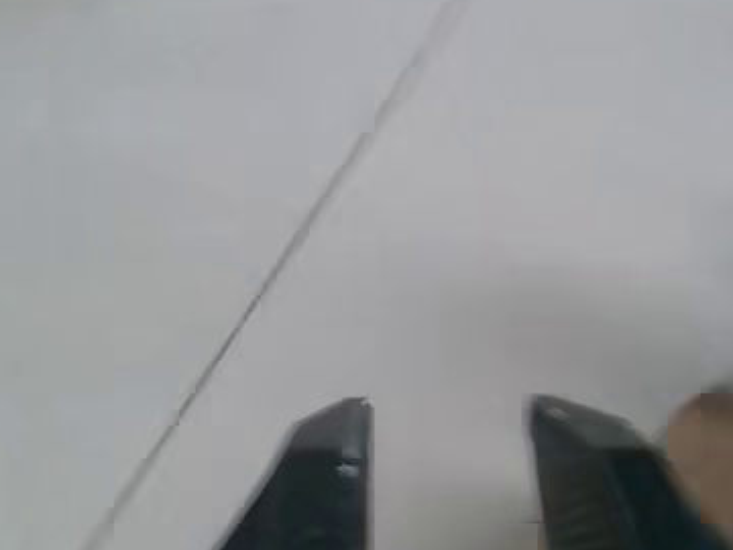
Q1. Given point (552, 485) and point (247, 273), return the one closer to the camera. Tell me briefly.
A1. In the comparison between point (552, 485) and point (247, 273), the closer to the camera is point (552, 485).

Q2. How far does point (290, 487) sit from point (414, 47)? Tell me briefly.
A2. The vector from point (414, 47) to point (290, 487) has a length of 34.3 cm.

Q3. From this vantage point, how far off is point (288, 524)? Tell me briefly.
A3. The distance from the camera to point (288, 524) is 6.7 cm.

Q4. Is point (290, 487) or point (263, 247) the nearer one? Tell me briefly.
A4. Of the two, point (290, 487) and point (263, 247), the one nearest the camera is point (290, 487).

